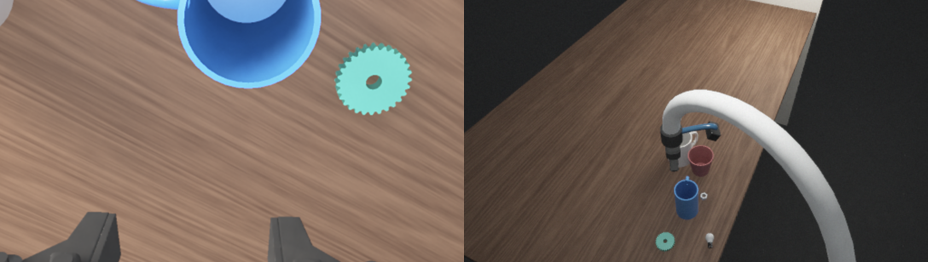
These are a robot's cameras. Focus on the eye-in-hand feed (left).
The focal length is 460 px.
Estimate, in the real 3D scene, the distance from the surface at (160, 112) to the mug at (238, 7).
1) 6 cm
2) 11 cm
2) 11 cm
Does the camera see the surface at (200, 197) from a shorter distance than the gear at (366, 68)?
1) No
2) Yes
1) No
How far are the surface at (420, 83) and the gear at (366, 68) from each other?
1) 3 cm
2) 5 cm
2) 5 cm
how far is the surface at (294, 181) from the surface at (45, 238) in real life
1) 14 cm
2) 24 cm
2) 24 cm
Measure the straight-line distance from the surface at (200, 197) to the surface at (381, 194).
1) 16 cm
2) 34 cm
1) 16 cm
